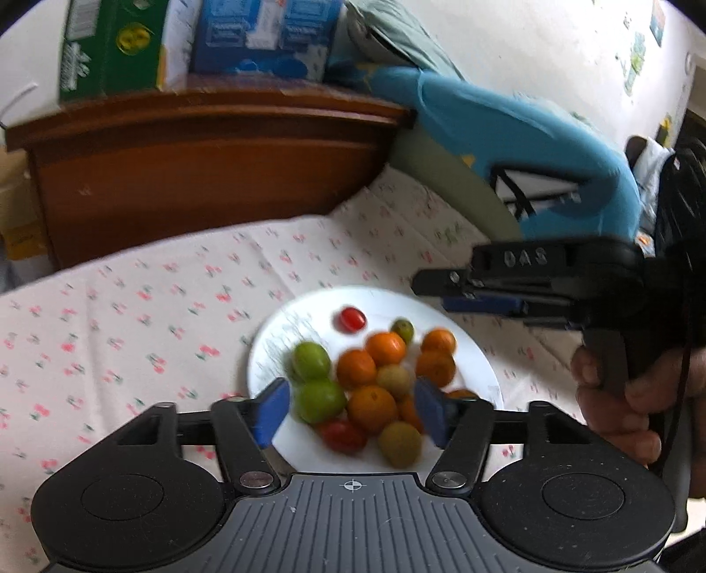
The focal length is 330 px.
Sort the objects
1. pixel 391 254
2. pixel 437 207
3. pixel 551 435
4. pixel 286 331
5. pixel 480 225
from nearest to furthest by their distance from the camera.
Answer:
pixel 551 435 → pixel 286 331 → pixel 480 225 → pixel 437 207 → pixel 391 254

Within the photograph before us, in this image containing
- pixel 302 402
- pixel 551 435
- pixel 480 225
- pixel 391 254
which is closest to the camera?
pixel 551 435

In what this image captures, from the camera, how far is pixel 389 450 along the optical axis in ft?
0.634

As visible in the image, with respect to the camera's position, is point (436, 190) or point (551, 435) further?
point (436, 190)

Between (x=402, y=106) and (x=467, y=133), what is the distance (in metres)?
0.106

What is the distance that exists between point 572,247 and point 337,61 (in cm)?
62.2

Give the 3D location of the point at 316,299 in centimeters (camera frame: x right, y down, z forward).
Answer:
(-3.3, -0.5, 29.5)

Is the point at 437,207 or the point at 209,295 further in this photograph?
the point at 437,207

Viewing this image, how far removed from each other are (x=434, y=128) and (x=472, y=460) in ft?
1.260

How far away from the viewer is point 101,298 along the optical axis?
0.785ft

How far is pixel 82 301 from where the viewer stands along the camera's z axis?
0.229 m

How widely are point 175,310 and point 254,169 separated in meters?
0.189

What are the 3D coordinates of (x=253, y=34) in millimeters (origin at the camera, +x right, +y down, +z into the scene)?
(-166, -446, 388)

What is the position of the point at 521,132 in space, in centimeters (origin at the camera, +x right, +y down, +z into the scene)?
(16.3, -16.8, 25.8)

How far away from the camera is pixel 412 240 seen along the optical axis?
378mm

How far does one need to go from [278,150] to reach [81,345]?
0.289m

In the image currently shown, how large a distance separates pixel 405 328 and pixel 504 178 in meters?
0.181

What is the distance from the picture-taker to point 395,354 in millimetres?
247

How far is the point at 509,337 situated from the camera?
12.24 inches

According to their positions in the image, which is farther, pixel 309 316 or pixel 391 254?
pixel 391 254

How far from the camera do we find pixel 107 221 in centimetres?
28.9

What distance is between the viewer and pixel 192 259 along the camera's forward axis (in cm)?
30.6

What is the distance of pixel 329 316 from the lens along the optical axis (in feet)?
0.952
